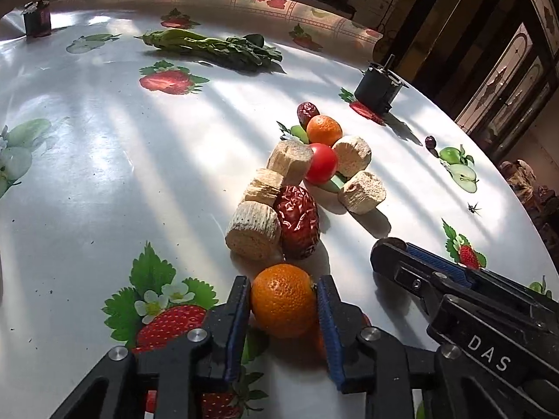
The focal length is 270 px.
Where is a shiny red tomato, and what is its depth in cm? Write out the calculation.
Location: (321, 163)
Edges: (318, 186), (325, 144)
Size in the image = sqrt((325 - 318)^2 + (186 - 144)^2) = 43 px
Real size ≈ 3.2 cm
Distance = focal length * real size / size in the image = 270 * 3.2 / 43 = 20.1 cm
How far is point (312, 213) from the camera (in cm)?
15.3
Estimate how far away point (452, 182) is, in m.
0.32
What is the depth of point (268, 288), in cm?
11.3
